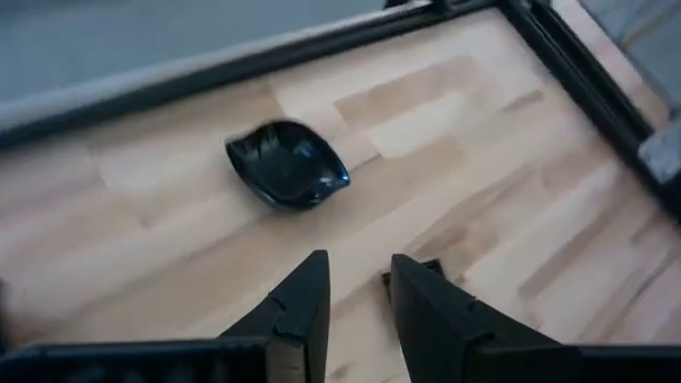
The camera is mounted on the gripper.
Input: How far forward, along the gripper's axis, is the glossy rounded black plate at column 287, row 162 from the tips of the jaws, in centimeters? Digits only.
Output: 22.3
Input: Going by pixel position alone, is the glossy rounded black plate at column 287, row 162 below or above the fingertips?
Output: above
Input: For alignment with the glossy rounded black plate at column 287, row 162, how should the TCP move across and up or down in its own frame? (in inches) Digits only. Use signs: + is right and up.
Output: (-2.0, -0.8)
